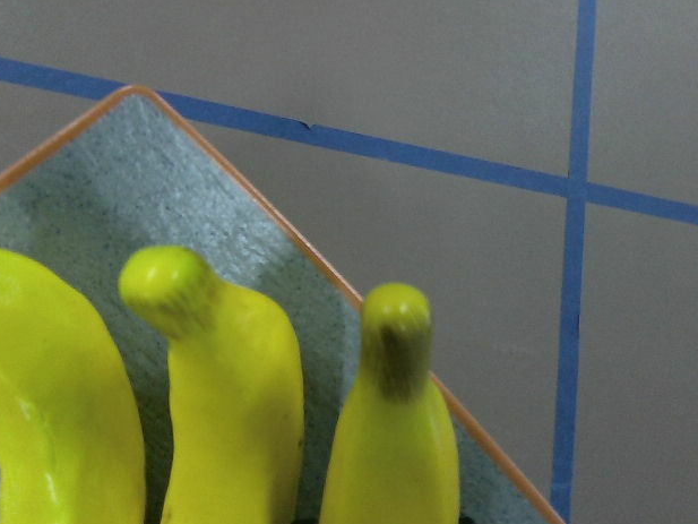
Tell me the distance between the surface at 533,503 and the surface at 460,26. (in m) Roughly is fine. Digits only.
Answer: 0.21
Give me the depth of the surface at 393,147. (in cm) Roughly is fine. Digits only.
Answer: 24
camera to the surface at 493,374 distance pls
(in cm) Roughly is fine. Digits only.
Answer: 23
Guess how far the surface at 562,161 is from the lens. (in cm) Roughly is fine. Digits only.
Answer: 26
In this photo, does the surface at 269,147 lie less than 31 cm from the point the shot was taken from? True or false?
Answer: True
